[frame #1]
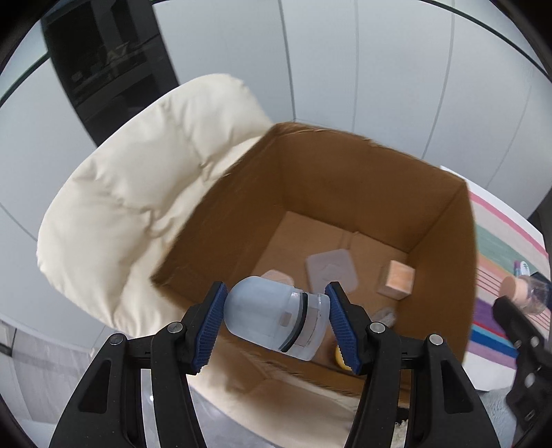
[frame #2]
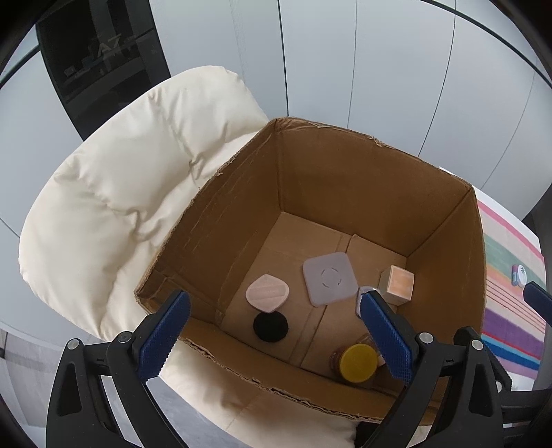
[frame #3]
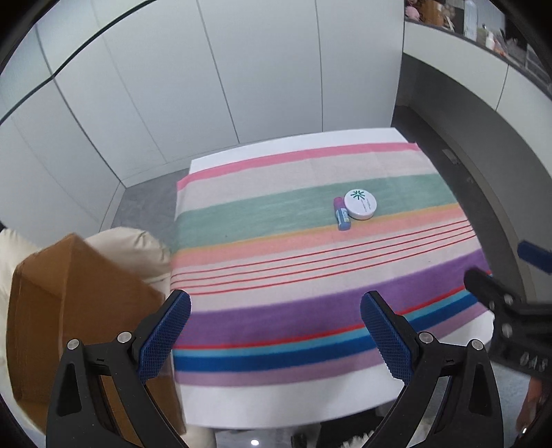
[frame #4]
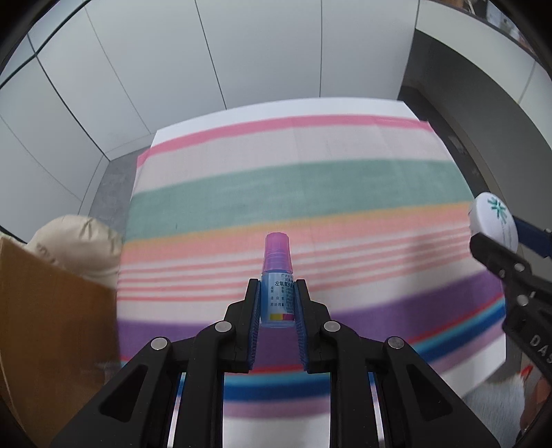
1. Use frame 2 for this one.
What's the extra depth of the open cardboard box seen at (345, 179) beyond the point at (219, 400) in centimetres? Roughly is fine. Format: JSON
{"value_cm": 11}
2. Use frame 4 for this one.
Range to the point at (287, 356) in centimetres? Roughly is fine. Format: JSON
{"value_cm": 18}
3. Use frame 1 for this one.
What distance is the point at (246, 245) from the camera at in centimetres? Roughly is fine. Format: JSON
{"value_cm": 36}
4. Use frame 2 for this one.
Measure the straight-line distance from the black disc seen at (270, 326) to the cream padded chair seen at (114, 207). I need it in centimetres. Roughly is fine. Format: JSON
{"value_cm": 30}
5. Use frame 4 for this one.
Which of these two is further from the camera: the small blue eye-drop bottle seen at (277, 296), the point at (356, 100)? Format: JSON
{"value": "point at (356, 100)"}
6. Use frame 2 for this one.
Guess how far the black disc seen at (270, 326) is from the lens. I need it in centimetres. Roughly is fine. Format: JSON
{"value_cm": 32}
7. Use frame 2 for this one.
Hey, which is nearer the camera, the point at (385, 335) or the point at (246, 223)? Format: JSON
{"value": "point at (385, 335)"}
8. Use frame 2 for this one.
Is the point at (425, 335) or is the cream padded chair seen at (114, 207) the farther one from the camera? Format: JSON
{"value": "cream padded chair seen at (114, 207)"}
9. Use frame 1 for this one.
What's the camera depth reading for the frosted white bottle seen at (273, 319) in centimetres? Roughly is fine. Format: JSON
{"value_cm": 10}
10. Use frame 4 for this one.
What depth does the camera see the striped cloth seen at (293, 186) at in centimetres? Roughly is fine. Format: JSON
{"value_cm": 26}
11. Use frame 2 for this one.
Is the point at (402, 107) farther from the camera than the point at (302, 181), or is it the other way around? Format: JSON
{"value": "point at (402, 107)"}
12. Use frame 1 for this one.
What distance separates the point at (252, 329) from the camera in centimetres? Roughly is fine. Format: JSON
{"value_cm": 10}
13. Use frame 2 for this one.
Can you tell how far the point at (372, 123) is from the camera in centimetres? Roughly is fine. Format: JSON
{"value_cm": 101}
